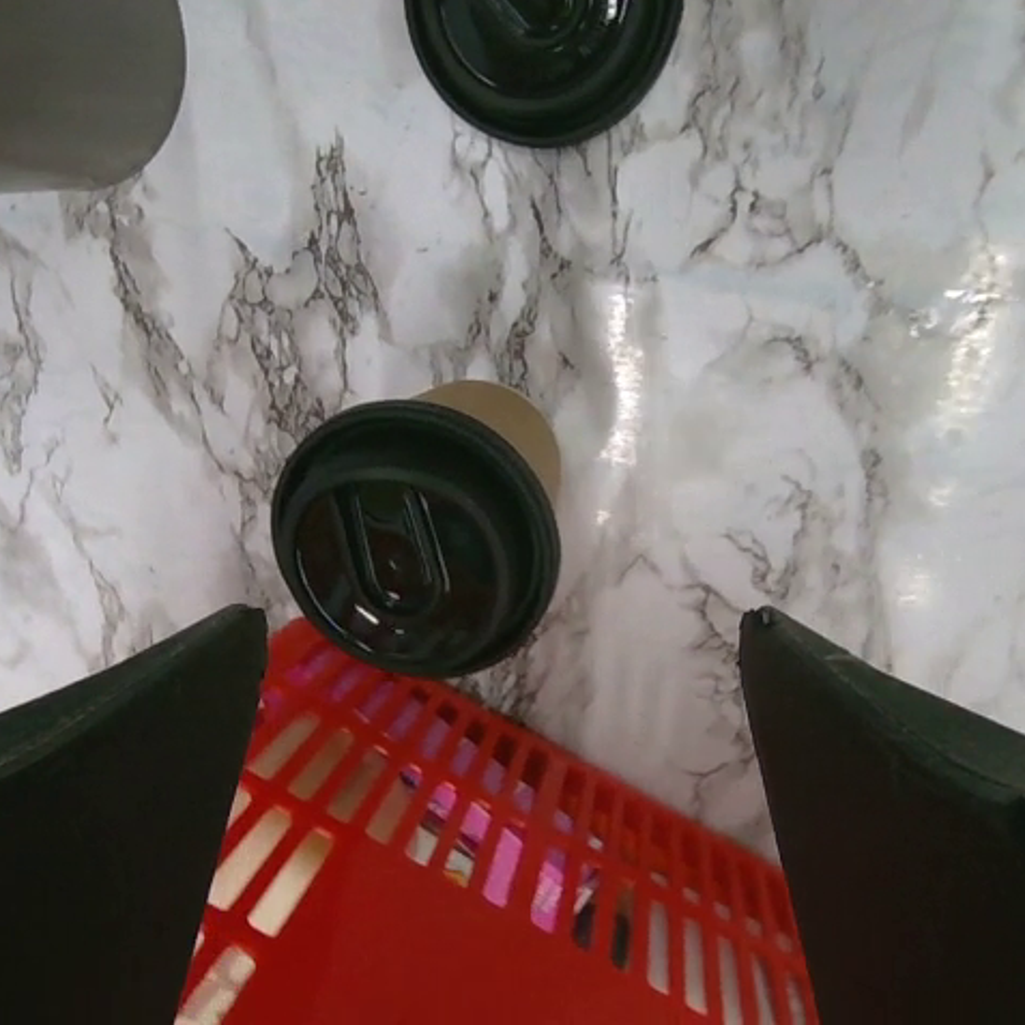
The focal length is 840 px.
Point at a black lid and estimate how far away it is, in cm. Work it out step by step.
Pixel: (542, 69)
Opposite edges: (424, 69), (660, 69)
Size in the image = 660 - 424 = 236 px
True size ≈ 7.7 cm
Depth = focal length · true size / size in the image = 840 · 7.7 / 236 = 27.4 cm
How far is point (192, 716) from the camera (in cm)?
11.7
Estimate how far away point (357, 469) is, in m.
0.230
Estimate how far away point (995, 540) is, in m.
0.312
